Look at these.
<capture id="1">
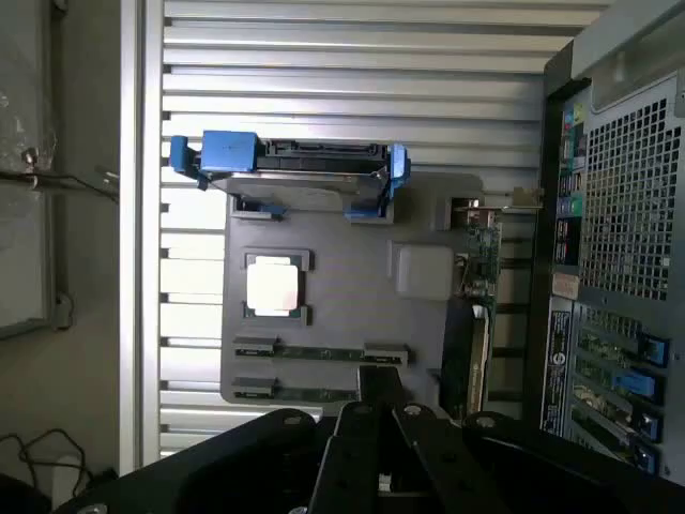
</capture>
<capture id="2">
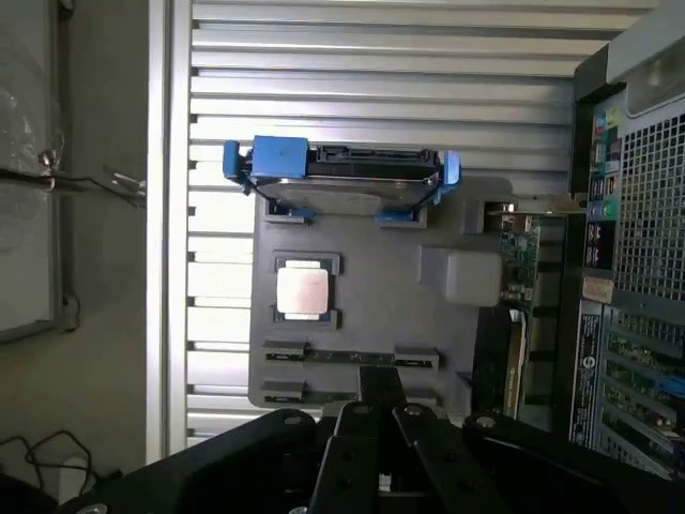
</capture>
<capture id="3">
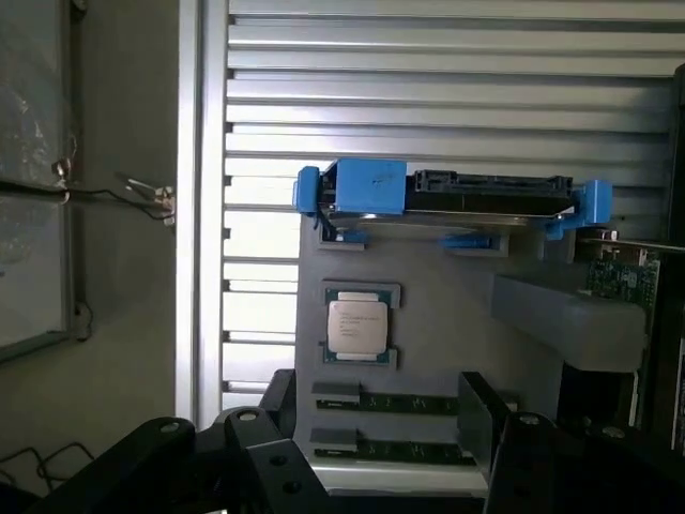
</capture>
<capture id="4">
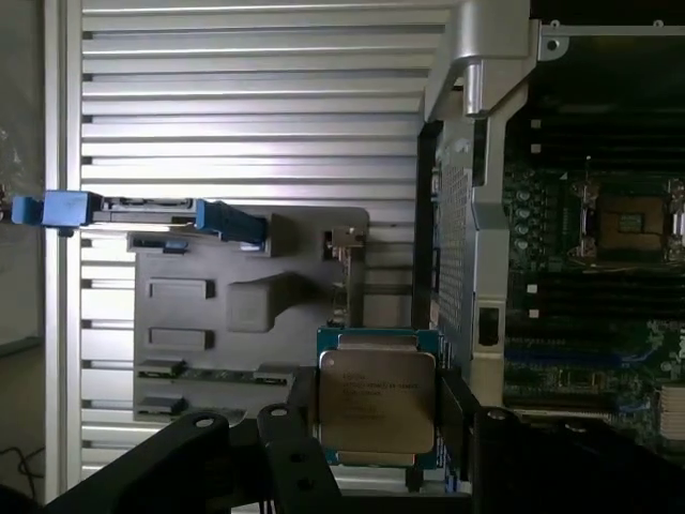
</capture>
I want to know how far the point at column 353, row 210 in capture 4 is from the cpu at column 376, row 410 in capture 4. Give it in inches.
About 10.4 inches.

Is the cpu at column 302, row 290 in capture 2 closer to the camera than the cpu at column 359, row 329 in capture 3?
No.

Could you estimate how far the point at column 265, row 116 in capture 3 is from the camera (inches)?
About 12.5 inches.

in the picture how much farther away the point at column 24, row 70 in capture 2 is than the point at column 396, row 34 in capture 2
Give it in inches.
About 26.7 inches.

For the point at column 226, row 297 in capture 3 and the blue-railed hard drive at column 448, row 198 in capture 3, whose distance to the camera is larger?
The point at column 226, row 297 in capture 3.

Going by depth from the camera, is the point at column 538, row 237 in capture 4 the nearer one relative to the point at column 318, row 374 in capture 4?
No.

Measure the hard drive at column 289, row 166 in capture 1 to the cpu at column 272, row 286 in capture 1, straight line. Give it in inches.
About 6.1 inches.

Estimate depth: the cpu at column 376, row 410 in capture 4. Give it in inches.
About 5.5 inches.

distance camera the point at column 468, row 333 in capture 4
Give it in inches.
About 8.8 inches.

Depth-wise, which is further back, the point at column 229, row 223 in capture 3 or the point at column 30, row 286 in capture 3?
The point at column 30, row 286 in capture 3.

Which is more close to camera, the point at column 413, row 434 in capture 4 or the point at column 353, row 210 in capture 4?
The point at column 413, row 434 in capture 4.

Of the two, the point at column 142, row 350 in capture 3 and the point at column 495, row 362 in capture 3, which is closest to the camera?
The point at column 495, row 362 in capture 3.

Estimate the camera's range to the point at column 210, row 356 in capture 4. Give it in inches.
About 15.5 inches.

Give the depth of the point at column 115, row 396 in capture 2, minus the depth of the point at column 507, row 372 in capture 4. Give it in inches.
33.7 inches.

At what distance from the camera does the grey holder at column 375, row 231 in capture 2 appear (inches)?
About 14.1 inches.

